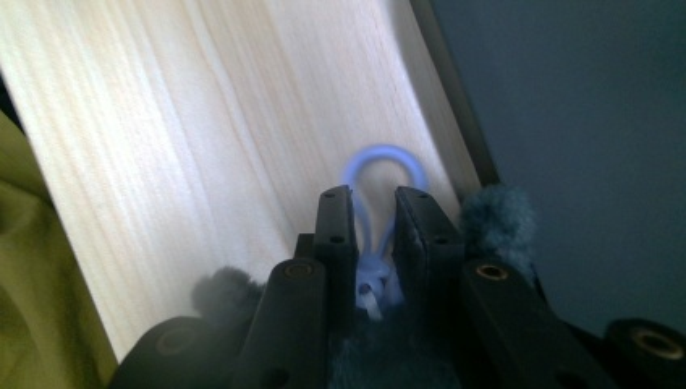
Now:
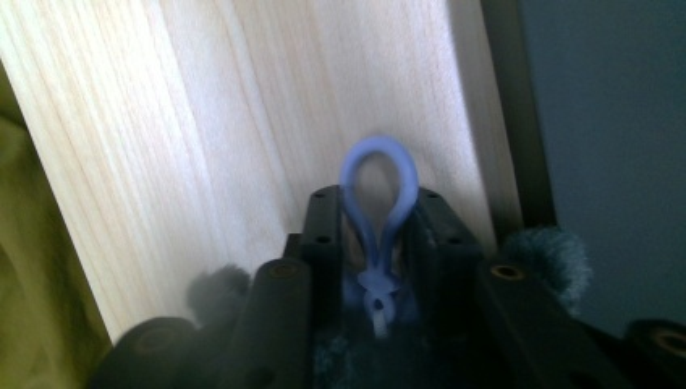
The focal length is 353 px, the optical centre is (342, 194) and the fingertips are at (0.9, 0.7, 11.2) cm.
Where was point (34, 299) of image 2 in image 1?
[47, 356]
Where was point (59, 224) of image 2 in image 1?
[71, 281]
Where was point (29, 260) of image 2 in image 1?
[43, 317]
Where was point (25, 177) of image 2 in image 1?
[39, 239]
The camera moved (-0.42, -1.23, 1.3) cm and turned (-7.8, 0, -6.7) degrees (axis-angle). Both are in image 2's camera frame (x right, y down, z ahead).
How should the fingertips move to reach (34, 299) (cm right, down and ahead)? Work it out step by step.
In image 1: (47, 356)
Lens distortion: small
Corrected for the turn = (47, 356) rotated by (7.8, 0, 6.7) degrees = (47, 268)
Parallax in y = 268 - 299 = -31 px
Pixels from centre = 268 - 194 = 74 px
Depth = (focal length * move down - pixels from centre * move ahead) / parallax = (353 * (-1.23) - 74 * 1.3) / (-31) = (-434.19 - 96.2) / (-31) = -530.39 / (-31) = 17.1 cm
Right of the camera ~ -15.1 cm
Down from the camera ~ 5.1 cm
From the fingertips = (right, down, depth) - fingertips = (-15.1, 5.1, 17.1) - (0.9, 0.7, 11.2) = (-16.0, 4.4, 5.9) cm
Between the fingers? no
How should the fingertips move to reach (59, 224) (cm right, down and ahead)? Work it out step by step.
In image 1: (71, 281)
Lens distortion: small
Corrected for the turn = (71, 281) rotated by (7.8, 0, 6.7) degrees = (70, 200)
Parallax in y = 200 - 224 = -24 px
Pixels from centre = 200 - 194 = 6 px
Depth = (focal length * move down - pixels from centre * move ahead) / parallax = (353 * (-1.23) - 6 * 1.3) / (-24) = (-434.19 - 7.8) / (-24) = -441.99 / (-24) = 18.4 cm
Right of the camera ~ -14.9 cm
Down from the camera ~ 1.6 cm
From the fingertips = (right, down, depth) - fingertips = (-14.9, 1.6, 18.4) - (0.9, 0.7, 11.2) = (-15.8, 0.9, 7.2) cm
Between the fingers? no
